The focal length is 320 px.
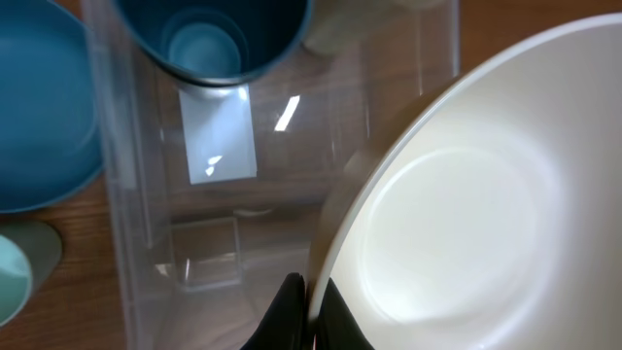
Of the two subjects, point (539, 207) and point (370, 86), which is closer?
point (539, 207)

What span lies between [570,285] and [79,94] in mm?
396

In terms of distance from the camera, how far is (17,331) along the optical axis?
29.8 cm

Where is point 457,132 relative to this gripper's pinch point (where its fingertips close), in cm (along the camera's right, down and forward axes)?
(6.2, -5.2, 3.6)

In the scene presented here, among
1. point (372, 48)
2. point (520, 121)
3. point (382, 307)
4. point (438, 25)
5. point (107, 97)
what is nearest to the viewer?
point (520, 121)

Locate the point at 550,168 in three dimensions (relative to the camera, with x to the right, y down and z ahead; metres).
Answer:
(0.109, -0.003, 0.143)

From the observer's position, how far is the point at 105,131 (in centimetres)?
19.3

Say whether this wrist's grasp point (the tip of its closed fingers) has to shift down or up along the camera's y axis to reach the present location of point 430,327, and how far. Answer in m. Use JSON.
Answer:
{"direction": "down", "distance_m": 0.043}

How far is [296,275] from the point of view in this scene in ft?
0.30

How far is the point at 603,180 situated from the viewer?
0.14 meters

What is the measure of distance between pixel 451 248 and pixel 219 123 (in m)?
0.26

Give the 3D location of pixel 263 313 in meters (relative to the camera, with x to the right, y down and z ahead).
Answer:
(-0.058, 0.164, 0.375)

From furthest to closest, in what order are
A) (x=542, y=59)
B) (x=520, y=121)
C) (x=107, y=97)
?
(x=107, y=97)
(x=520, y=121)
(x=542, y=59)

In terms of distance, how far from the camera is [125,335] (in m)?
0.33

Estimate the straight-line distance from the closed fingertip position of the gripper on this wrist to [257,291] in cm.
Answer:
29.9

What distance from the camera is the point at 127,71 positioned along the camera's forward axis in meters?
0.22

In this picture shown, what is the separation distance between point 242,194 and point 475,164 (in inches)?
10.26

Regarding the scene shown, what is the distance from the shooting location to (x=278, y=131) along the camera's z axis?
35.9 cm

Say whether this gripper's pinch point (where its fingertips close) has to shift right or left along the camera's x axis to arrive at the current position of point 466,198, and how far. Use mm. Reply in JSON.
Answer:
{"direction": "right", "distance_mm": 74}

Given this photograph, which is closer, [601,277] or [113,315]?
[601,277]

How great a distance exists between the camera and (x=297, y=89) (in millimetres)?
363

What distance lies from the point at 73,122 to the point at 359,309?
1.021ft

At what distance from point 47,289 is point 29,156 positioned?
0.423 ft

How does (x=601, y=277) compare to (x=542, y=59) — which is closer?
(x=542, y=59)

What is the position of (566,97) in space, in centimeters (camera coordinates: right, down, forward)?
(9.6, -3.0, 11.8)

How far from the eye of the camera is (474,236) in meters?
0.15

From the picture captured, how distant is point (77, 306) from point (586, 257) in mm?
410
